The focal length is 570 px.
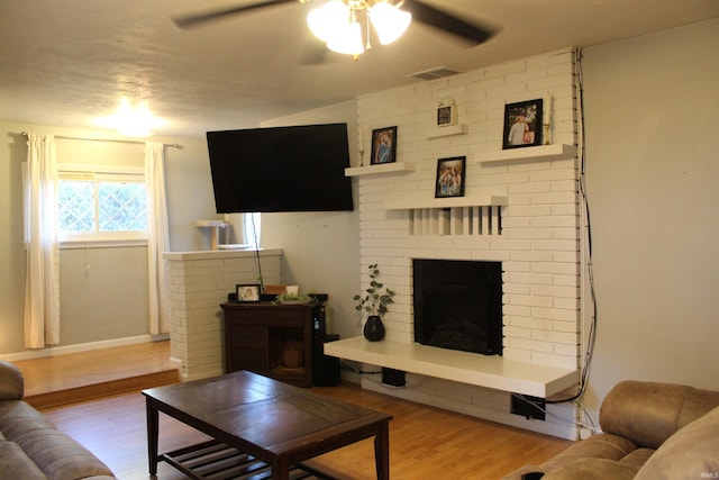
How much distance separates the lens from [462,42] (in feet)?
10.7

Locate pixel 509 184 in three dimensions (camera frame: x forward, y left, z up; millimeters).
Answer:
(3736, -980, 360)

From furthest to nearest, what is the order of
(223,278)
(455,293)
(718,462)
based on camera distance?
(223,278) → (455,293) → (718,462)

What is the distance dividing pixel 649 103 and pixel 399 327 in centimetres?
230

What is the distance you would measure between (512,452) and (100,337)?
4.55 meters

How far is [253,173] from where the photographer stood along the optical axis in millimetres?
4949

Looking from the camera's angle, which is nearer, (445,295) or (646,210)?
(646,210)

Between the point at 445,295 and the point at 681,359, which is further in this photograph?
the point at 445,295

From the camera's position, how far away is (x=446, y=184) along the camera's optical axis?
13.2 ft

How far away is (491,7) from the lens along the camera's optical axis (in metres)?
2.73

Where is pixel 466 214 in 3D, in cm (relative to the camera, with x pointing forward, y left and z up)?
(401, -75, 18)

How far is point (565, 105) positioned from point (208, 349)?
359 cm

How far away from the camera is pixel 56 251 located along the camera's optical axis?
226 inches

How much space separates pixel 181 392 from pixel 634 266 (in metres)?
2.64

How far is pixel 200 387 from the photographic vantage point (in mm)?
3203

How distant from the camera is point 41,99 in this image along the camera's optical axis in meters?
4.53

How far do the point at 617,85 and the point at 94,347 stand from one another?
5.44 m

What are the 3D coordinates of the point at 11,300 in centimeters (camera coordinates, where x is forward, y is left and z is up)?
(552, 336, -59)

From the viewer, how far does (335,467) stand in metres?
3.19

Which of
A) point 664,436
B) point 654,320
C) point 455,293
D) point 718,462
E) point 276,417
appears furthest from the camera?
point 455,293

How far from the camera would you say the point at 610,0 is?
8.80ft

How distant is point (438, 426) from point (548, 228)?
58.5 inches

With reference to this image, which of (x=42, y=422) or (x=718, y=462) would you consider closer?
(x=718, y=462)
